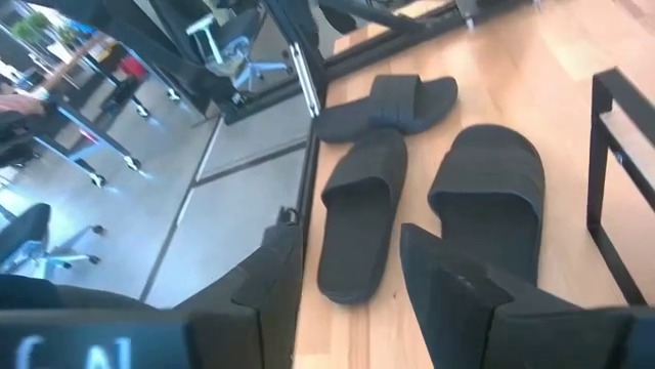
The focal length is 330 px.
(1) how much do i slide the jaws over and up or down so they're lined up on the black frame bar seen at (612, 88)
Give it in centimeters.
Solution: right by 15.4 cm; up by 4.1 cm
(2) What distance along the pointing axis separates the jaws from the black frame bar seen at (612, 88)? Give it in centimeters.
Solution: 10.0 cm
